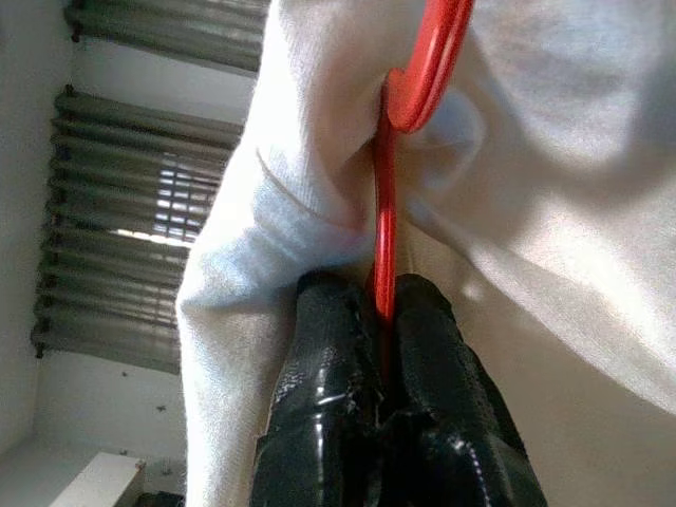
For this image, determine the depth of the surface at (596,310). Give it in cm. 9.2 centimetres
How far back from the lens is the surface at (510,226)? Give it in cm. 9.6 centimetres
Depth estimate for the surface at (314,131), please. Give it in cm. 7.3 centimetres
How far away from the viewer does the surface at (242,491) sit? Give it in cm. 8.6 centimetres
Between the surface at (510,226) and the surface at (532,71), how far is it? Give it in cm. 3.2 centimetres
